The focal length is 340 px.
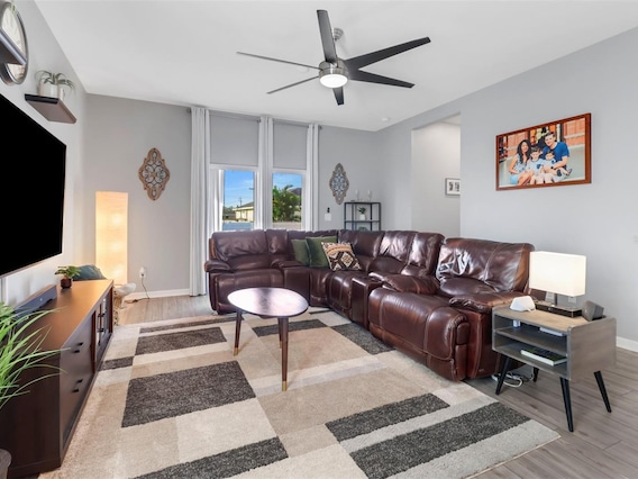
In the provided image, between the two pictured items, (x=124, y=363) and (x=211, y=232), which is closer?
(x=124, y=363)

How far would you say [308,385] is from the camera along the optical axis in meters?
2.35

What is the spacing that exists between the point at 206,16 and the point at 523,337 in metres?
3.41

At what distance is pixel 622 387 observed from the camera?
2.42 m

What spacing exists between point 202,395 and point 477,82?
179 inches

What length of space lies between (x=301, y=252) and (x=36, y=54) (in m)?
3.37

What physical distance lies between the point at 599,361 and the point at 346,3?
3.01m

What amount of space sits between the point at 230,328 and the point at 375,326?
1498 millimetres

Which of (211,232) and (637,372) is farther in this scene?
(211,232)

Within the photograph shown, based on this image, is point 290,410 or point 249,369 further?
point 249,369

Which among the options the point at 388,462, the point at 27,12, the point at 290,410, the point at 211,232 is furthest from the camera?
the point at 211,232

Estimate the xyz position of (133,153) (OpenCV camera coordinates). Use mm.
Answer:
(-2697, -1245, 4857)

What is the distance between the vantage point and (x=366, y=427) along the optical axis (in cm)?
189

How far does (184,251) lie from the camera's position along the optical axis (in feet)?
17.2

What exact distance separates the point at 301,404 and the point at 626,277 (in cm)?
316

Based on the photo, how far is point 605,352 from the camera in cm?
205

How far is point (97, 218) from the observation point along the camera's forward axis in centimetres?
415

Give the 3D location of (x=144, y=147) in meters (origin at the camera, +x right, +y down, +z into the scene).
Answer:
(-2.56, -1.34, 4.92)

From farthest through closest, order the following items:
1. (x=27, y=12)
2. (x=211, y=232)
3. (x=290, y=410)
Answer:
(x=211, y=232) > (x=27, y=12) > (x=290, y=410)

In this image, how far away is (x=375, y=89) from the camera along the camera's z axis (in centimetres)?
444

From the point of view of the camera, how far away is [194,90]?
14.7 feet

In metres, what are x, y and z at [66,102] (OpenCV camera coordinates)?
(-2.64, -1.43, 3.50)

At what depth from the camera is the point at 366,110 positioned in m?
5.35
